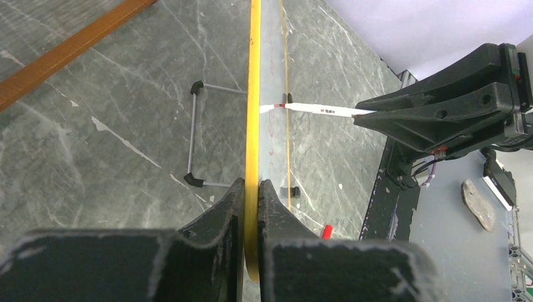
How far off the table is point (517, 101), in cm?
29.5
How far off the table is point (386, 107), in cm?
20.2
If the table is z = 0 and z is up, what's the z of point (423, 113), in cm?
23.6
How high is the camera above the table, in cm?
35.0
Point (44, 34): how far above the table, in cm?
0.0
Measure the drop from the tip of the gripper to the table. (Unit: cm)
22.1
